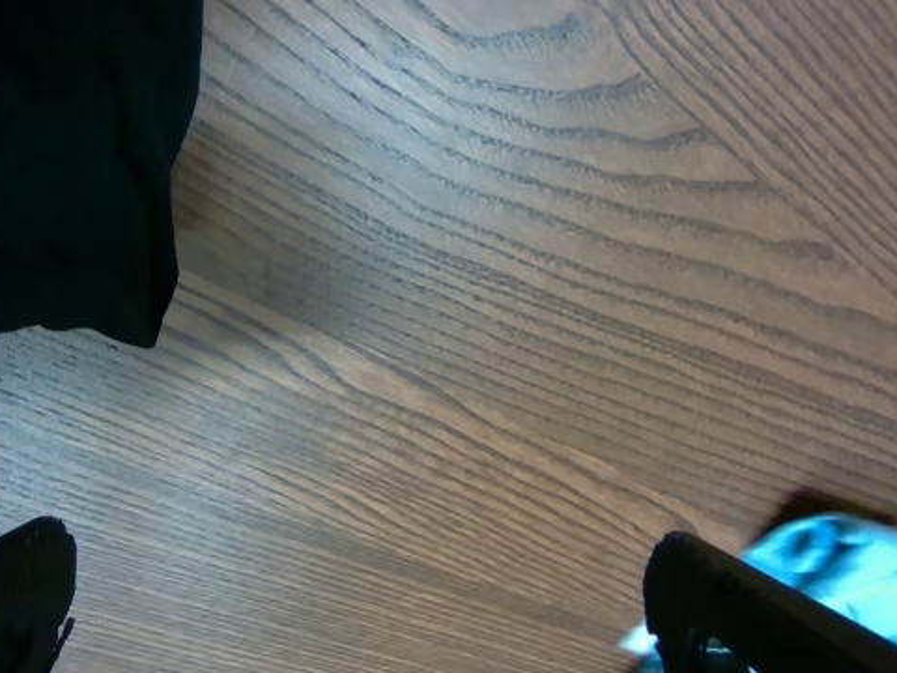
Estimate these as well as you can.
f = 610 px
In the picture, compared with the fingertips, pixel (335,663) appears lower.
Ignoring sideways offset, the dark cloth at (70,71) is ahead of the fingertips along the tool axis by 4.0 cm.
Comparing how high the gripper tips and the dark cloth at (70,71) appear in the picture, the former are lower.
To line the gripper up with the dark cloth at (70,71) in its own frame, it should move 4.9 cm left and 6.8 cm up.
